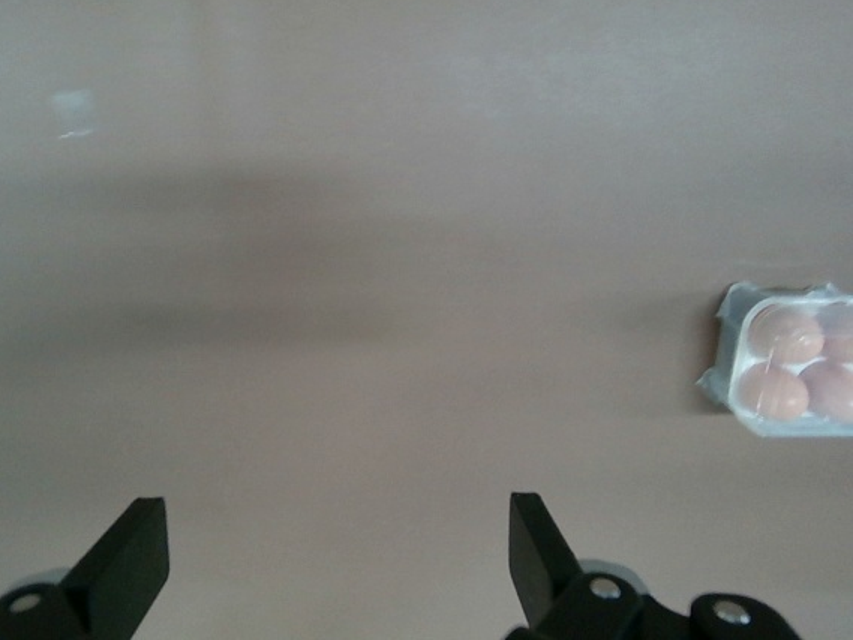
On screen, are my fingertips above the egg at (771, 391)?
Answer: No.
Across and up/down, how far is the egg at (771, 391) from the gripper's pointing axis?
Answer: Go 11.6 inches right and 1.4 inches down.
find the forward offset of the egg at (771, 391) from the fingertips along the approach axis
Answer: 9.9 inches from the fingertips.
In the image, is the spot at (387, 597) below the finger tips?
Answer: Yes.
